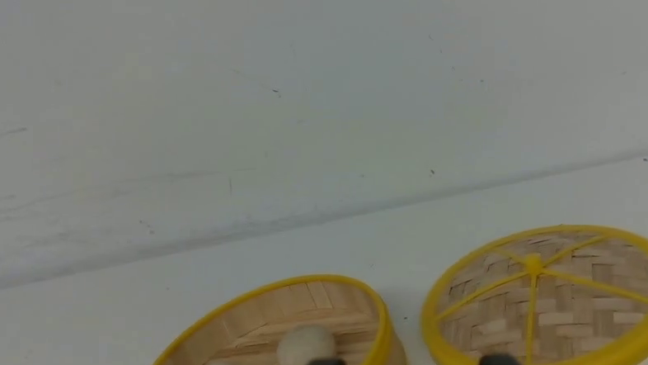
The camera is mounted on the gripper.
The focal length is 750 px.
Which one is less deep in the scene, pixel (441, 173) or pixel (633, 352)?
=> Pixel (633, 352)
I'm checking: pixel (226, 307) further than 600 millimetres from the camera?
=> Yes
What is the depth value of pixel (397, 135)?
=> About 898 millimetres
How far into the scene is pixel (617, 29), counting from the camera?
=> About 775 millimetres
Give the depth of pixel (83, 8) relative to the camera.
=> About 899 millimetres
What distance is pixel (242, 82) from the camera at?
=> About 909 millimetres
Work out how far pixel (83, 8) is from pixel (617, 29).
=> About 597 millimetres
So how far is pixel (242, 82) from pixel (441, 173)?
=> About 263 millimetres
